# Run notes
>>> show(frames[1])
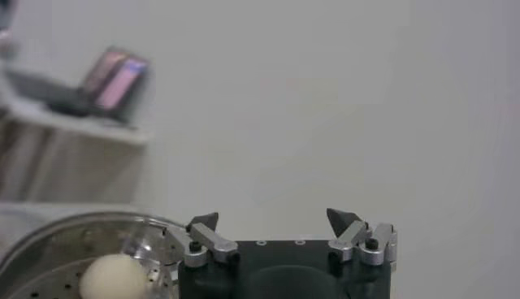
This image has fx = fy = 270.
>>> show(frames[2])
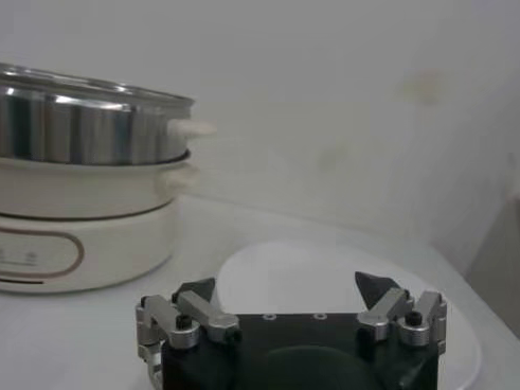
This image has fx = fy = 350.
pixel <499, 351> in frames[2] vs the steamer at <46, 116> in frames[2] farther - pixel <499, 351> in frames[2]
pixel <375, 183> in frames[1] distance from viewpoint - 0.52 m
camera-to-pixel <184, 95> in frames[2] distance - 0.76 m
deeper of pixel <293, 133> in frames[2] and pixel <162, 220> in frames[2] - pixel <293, 133> in frames[2]
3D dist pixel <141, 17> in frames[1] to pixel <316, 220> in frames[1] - 1.03 m
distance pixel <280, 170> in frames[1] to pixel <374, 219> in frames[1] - 0.23 m
